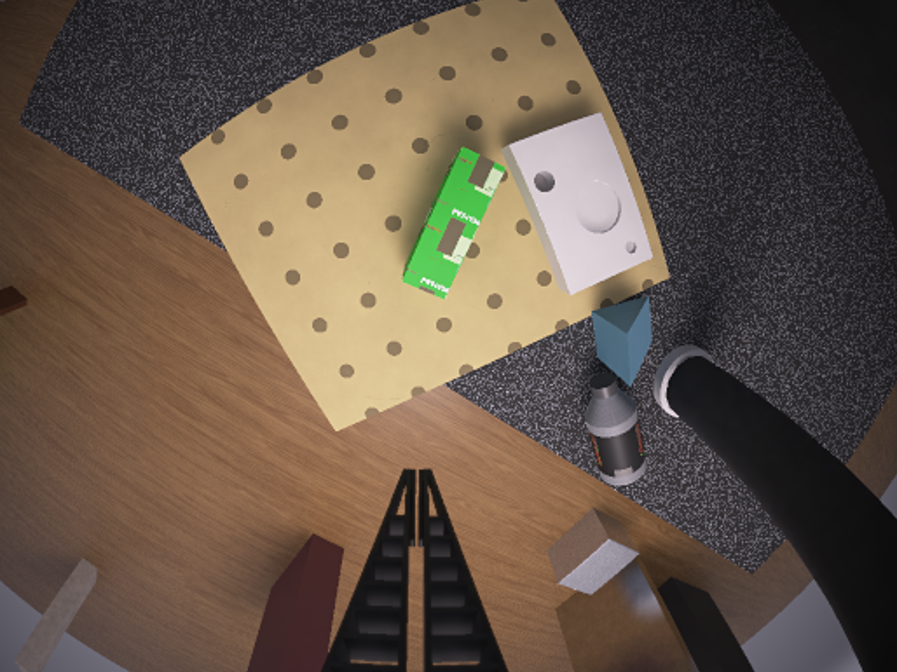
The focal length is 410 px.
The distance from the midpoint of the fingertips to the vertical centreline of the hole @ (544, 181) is 0.169 m.
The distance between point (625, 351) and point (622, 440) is 0.111 m.
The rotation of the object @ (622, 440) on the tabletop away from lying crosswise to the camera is 66°.
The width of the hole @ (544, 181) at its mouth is 0.020 m.
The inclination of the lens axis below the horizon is 72°.
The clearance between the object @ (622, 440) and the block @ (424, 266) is 0.188 m.
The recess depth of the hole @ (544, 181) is 0.022 m.
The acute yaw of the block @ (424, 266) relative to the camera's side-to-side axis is 65°.
